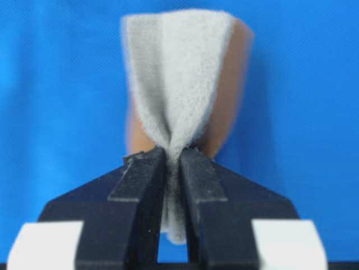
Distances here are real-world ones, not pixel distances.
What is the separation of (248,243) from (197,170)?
1.64 inches

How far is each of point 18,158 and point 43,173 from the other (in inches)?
0.62

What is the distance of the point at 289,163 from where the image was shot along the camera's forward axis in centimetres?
18.1

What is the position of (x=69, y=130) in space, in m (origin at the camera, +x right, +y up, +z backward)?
(-0.057, 0.005, -0.193)

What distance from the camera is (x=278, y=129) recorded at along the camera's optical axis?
18.3cm

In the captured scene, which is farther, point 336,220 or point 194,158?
point 336,220

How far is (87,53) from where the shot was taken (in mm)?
195

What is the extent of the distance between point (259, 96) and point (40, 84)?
11.5 centimetres

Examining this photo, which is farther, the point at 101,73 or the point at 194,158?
the point at 101,73

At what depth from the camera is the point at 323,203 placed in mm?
180

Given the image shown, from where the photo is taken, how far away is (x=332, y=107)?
0.181 meters

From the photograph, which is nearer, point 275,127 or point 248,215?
point 248,215

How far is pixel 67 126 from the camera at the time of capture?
0.193 metres

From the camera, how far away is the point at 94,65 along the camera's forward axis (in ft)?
0.639

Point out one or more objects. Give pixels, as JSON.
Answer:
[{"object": "small soft sponge", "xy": [179, 79]}]

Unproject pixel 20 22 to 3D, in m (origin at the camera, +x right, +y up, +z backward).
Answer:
(-0.085, 0.064, -0.198)

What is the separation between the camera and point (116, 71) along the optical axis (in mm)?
194

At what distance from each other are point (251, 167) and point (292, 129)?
0.092ft
